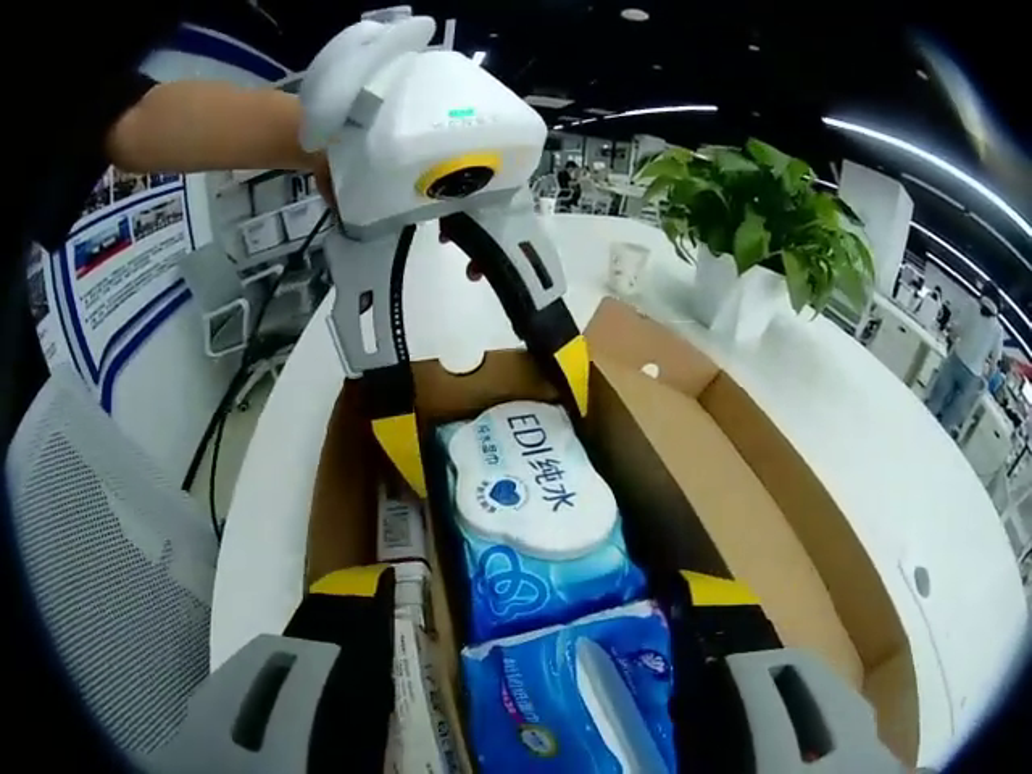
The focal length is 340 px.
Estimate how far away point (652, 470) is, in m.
0.151
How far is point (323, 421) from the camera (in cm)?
28.2
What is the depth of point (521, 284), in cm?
15.3
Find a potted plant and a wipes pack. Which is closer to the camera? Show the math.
Potted plant: pixel (739, 210), depth ≈ 31.7 cm
Wipes pack: pixel (536, 515), depth ≈ 14.7 cm
Compare the depths: 14.7 < 31.7
Closer to the camera: wipes pack
